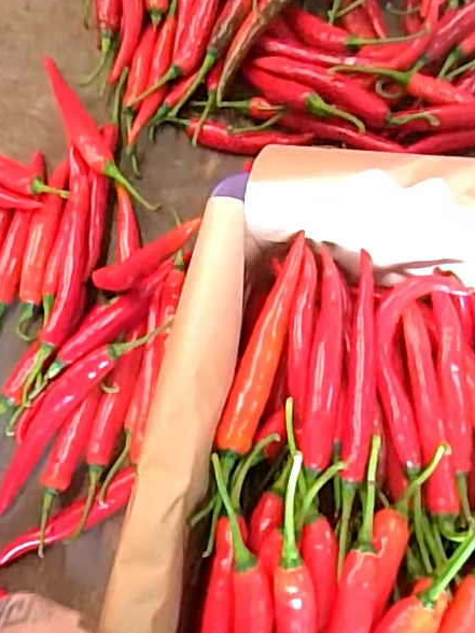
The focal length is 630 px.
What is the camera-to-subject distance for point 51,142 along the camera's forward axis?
0.511m

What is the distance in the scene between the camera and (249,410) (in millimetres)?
339

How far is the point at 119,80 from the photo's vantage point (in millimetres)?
524

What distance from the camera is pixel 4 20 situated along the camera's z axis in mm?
557

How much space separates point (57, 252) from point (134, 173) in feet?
0.296

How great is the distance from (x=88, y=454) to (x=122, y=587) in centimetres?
14.6

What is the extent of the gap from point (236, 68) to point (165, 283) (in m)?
0.193

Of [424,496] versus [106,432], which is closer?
[424,496]

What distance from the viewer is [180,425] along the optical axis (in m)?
0.311

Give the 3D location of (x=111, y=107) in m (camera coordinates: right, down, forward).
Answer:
(-0.103, -0.170, 0.525)

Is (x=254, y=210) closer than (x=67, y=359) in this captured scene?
Yes

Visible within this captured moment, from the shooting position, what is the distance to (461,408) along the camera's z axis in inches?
13.86

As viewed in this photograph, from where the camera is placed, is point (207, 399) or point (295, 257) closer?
point (207, 399)

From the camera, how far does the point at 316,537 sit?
30.9 cm

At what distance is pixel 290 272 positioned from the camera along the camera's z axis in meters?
0.361

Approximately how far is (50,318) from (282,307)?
0.175 meters

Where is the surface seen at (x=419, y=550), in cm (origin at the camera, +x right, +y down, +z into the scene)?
(9.8, 12.6, 33.4)

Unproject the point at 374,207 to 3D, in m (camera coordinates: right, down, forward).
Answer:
(0.073, -0.058, 0.345)

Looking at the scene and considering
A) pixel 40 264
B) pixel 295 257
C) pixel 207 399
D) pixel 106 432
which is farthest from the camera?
pixel 40 264

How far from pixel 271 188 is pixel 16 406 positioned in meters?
0.231

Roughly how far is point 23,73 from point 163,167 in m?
0.151

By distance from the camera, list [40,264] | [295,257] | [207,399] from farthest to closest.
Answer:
[40,264], [295,257], [207,399]

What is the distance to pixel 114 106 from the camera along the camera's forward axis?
0.524 metres
